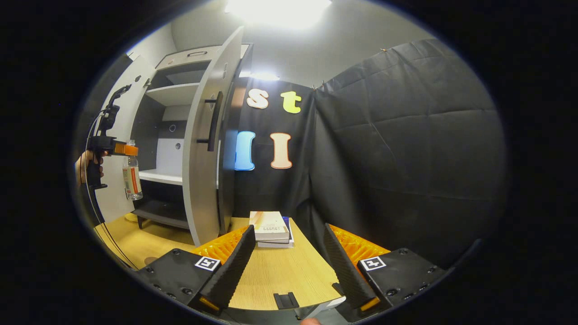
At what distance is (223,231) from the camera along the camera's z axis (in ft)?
1.551

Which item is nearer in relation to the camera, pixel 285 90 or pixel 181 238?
pixel 181 238

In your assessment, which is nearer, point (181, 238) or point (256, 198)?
point (181, 238)

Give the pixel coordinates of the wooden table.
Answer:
(279, 275)

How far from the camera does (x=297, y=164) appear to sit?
1151 mm

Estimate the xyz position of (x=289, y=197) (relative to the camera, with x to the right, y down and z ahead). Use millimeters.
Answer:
(6, 280, 1106)

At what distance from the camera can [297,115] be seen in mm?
1172

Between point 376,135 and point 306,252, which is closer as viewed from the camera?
point 306,252

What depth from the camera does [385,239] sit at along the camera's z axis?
0.531 m

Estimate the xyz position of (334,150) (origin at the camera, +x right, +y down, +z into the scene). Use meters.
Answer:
(0.327, -0.126, 0.969)

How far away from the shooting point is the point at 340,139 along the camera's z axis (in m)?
0.918

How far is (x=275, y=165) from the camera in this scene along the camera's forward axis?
3.458ft

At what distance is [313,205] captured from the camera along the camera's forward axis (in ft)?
3.657

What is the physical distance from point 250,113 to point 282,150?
40.3cm

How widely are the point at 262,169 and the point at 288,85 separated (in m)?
0.923

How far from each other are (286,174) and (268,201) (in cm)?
26.6

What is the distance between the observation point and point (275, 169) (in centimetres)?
105.2

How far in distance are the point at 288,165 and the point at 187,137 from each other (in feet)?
2.984
